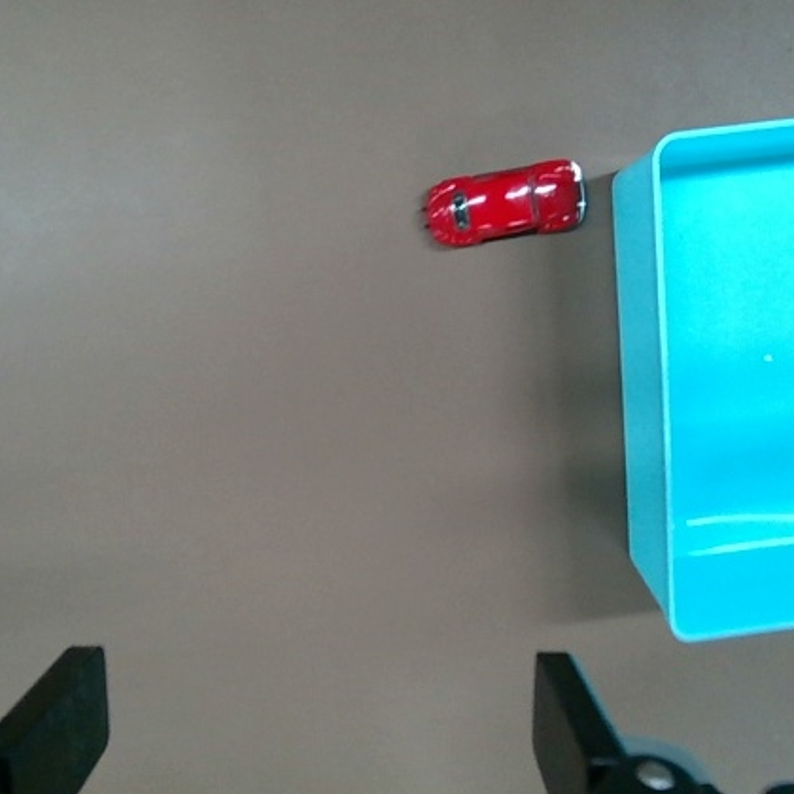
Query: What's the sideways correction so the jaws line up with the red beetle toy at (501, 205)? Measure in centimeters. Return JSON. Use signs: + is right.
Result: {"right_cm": 9.7}
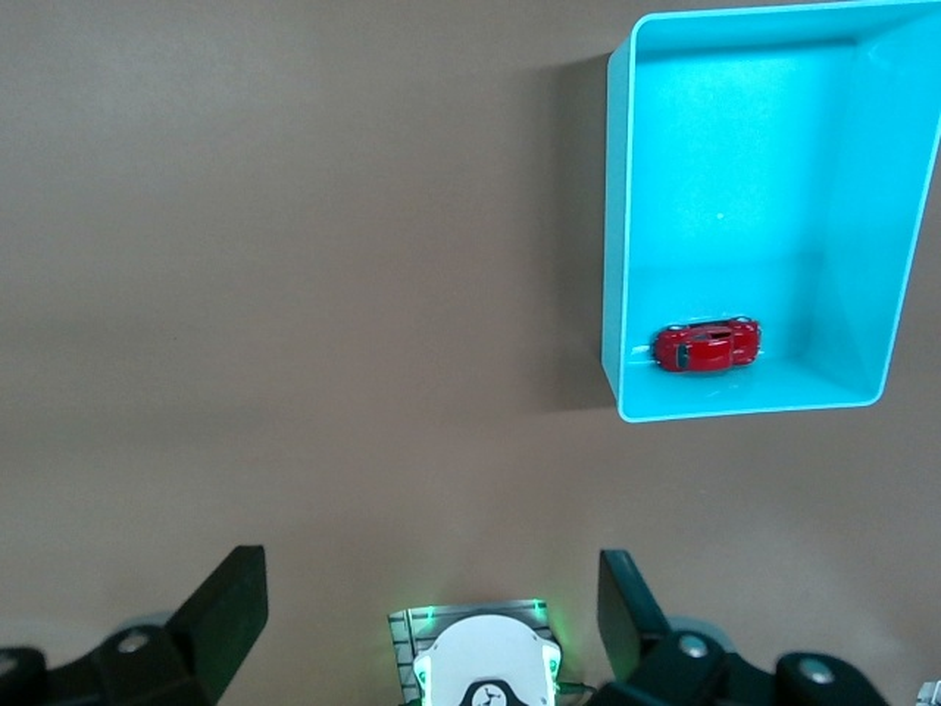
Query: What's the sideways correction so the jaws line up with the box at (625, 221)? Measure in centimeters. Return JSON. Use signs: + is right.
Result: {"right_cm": 13.4}
